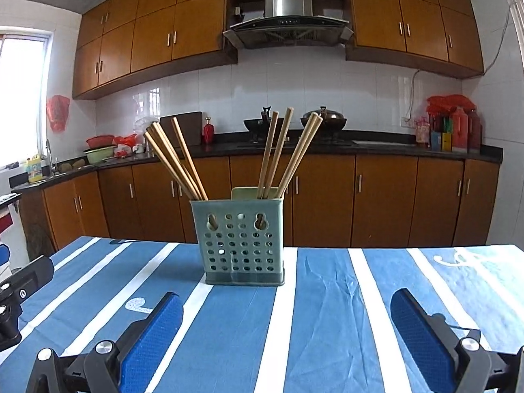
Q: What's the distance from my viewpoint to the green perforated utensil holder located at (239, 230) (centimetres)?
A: approximately 35 centimetres
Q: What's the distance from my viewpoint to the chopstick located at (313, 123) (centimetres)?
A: approximately 28 centimetres
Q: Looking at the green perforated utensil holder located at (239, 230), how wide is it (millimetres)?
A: approximately 126 millimetres
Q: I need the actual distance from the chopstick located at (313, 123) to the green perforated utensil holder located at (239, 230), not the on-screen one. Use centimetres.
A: approximately 18 centimetres
